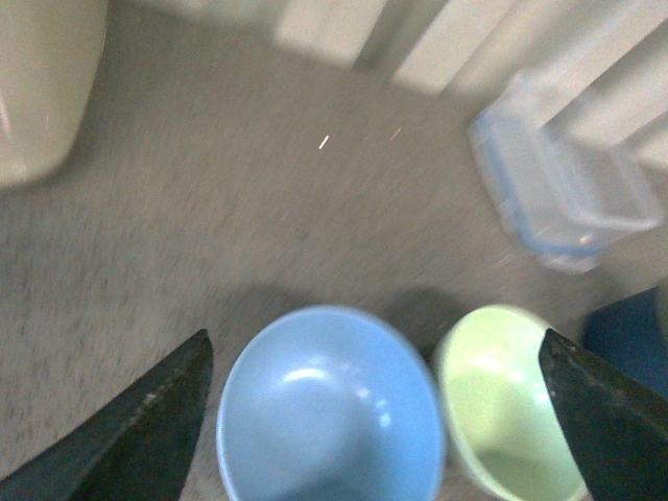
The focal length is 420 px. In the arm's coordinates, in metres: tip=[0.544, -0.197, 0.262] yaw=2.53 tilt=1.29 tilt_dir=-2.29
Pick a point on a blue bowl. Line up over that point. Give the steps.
Blue bowl: at (330, 411)
Where the gripper would land: (229, 493)
Error right in the picture ≈ 0.070 m
Error up in the picture ≈ 0.070 m
Picture right, in the arm's axes = (cos(yaw), sin(yaw)) = (cos(2.53), sin(2.53)) = (-0.819, 0.574)
Picture up, in the arm's axes = (-sin(yaw), cos(yaw)) = (-0.574, -0.819)
Move = error right × picture right + error up × picture up = 0.070 × (-0.819, 0.574) + 0.070 × (-0.574, -0.819) = (-0.098, -0.017) m
Target = tip + move = (0.544, -0.197) + (-0.098, -0.017) = (0.446, -0.214) m
Length of the move = √((-0.098)² + (-0.017)²) = 0.099 m
Lined up already (within 0.02 m)? 0.099 ≥ 0.02, so no
